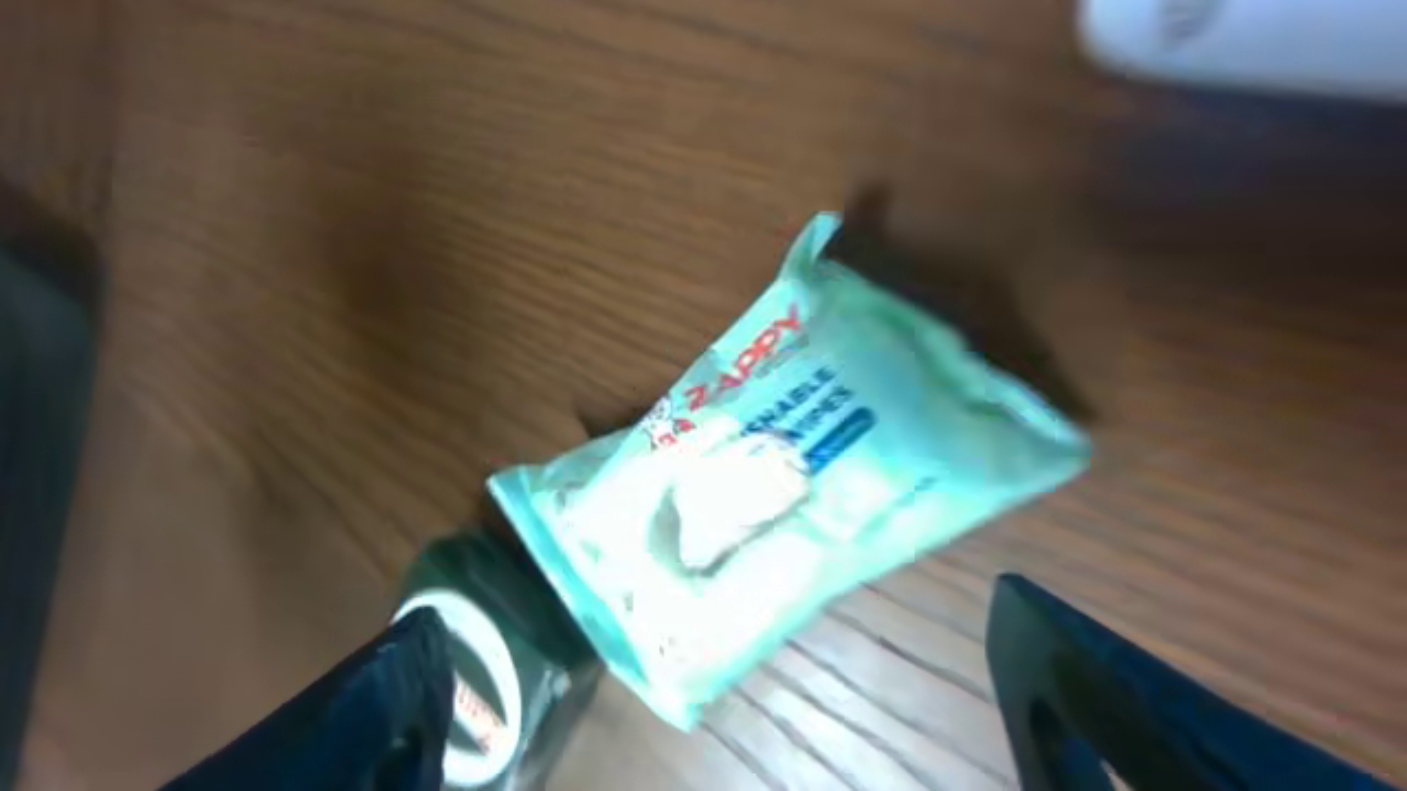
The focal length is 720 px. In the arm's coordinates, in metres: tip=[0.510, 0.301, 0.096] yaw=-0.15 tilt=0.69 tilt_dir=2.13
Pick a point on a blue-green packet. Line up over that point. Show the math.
Blue-green packet: at (838, 442)
Where the gripper would land: (840, 578)
Gap right in the picture: about 0.002 m
Gap up in the picture: about 0.029 m
Picture right, in the arm's axes = (cos(yaw), sin(yaw)) = (cos(-0.15), sin(-0.15)) = (0.989, -0.149)
Picture up, in the arm's axes = (-sin(yaw), cos(yaw)) = (0.149, 0.989)
Move = gap right * picture right + gap up * picture up = 0.002 * (0.989, -0.149) + 0.029 * (0.149, 0.989) = (0.006, 0.028) m
Target = tip + move = (0.510, 0.301) + (0.006, 0.028) = (0.516, 0.329) m
Length of the move = sqrt(0.006^2 + 0.028^2) = 0.029 m
Lined up before moving (within 0.02 m)? 0.029 >= 0.02, so no
